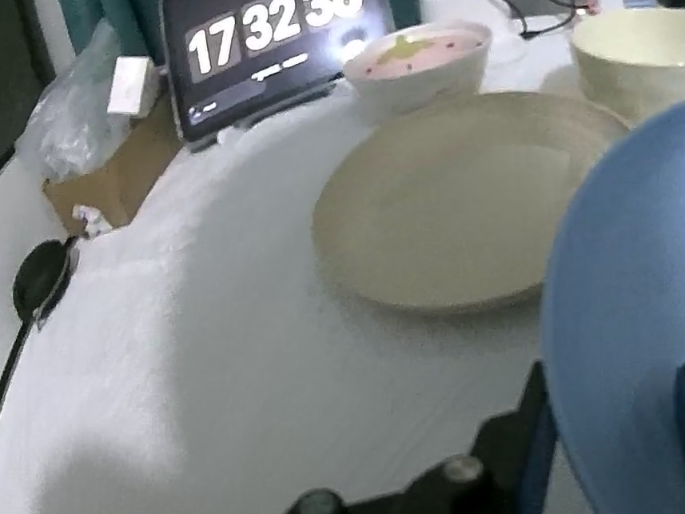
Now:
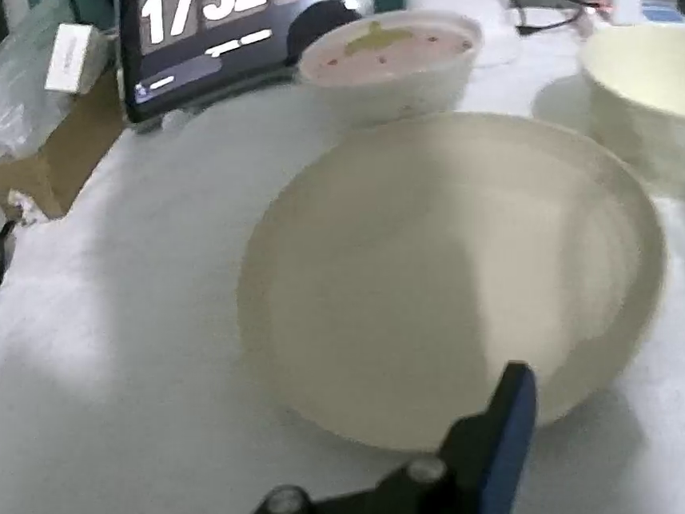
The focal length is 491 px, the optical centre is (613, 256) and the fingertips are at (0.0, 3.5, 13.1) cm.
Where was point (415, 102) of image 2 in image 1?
[445, 88]
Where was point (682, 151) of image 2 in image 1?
[660, 94]
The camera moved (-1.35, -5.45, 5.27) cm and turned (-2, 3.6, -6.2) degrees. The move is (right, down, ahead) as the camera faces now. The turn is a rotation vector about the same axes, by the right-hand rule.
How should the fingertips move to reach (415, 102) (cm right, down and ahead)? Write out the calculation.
Same point in image 1: (445, 88)
Lens distortion: too large to triangulate
Estimated depth: about 24.9 cm
Right of the camera: about -11.1 cm
Down from the camera: about -8.6 cm
From the fingertips = (right, down, depth) - fingertips = (-11.1, -8.6, 24.9) - (0.0, 3.5, 13.1) = (-11.1, -12.1, 11.8) cm
Between the fingers? no
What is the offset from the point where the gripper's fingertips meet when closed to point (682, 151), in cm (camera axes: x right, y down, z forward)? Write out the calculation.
Same point in image 1: (660, 94)
Lens distortion: too large to triangulate
Estimated depth: about 23.0 cm
Right of the camera = (x - centre x) * depth / focal length = (682 - 613) * 23.0 / 491 = 3.2 cm
Down from the camera = (y - centre y) * depth / focal length = (151 - 256) * 23.0 / 491 = -4.9 cm
From the fingertips = (right, down, depth) - fingertips = (3.2, -4.9, 23.0) - (0.0, 3.5, 13.1) = (3.2, -8.4, 9.9) cm
Between the fingers? no
